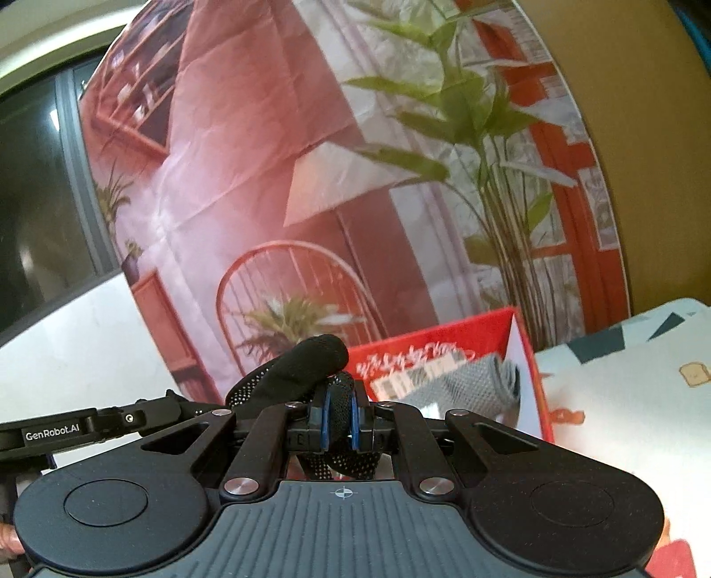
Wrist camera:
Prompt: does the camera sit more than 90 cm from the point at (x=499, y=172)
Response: No

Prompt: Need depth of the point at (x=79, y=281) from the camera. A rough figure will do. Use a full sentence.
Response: The depth of the point at (x=79, y=281) is 106 cm.

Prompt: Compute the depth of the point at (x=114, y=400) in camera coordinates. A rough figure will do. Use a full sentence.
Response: Measured from the camera, the point at (x=114, y=400) is 101 cm away.

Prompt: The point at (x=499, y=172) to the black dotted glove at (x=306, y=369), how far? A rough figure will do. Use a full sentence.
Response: From the point at (x=499, y=172) to the black dotted glove at (x=306, y=369) it is 51 cm.

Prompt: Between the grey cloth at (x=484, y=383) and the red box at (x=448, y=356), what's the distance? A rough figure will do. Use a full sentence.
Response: The red box at (x=448, y=356) lies at a distance from the grey cloth at (x=484, y=383) of about 14 cm.

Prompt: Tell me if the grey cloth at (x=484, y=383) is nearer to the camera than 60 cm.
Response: Yes

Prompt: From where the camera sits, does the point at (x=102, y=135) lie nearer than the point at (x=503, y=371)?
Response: No

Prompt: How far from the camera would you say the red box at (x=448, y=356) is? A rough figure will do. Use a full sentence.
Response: The depth of the red box at (x=448, y=356) is 37 cm.

